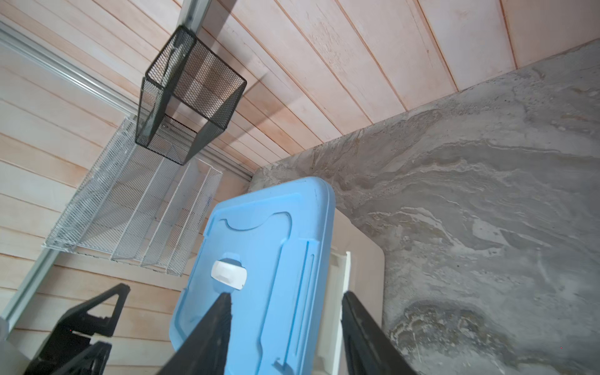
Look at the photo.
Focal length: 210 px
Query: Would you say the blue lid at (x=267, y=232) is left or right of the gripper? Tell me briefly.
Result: Left, I think.
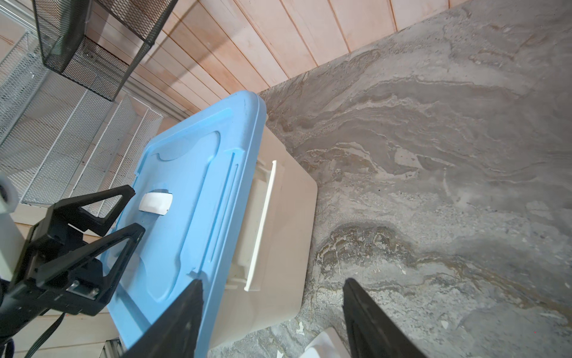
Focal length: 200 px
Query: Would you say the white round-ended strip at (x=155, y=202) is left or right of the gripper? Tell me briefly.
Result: Left, I think.
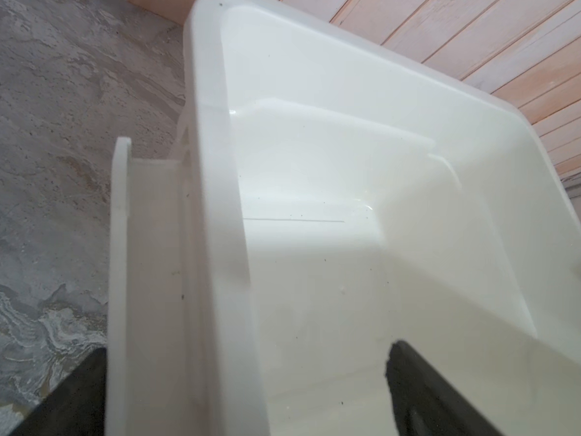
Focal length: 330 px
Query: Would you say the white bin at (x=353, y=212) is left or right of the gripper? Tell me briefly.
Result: Right, I think.
